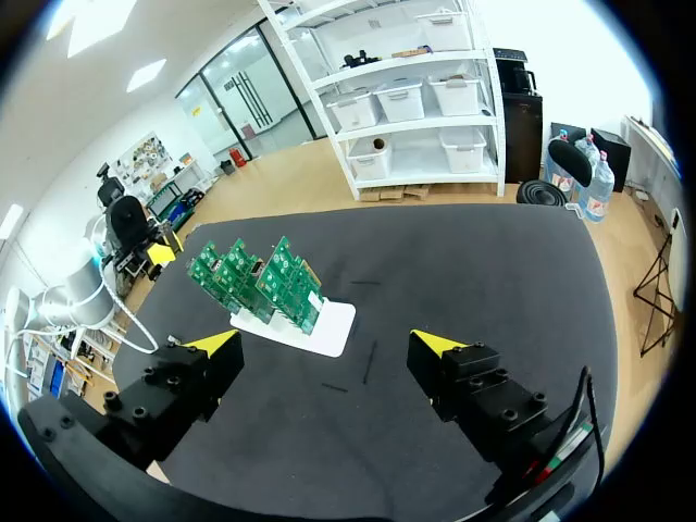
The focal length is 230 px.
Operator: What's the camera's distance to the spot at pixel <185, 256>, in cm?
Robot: 67.5 cm.
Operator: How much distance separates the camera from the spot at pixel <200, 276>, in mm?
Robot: 296 mm.
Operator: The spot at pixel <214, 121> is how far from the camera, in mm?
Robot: 3596 mm.
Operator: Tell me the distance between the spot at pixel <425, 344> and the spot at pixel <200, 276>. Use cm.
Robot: 31.3 cm.
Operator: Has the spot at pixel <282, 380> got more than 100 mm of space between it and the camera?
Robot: Yes.
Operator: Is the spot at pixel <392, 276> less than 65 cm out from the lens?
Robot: Yes.
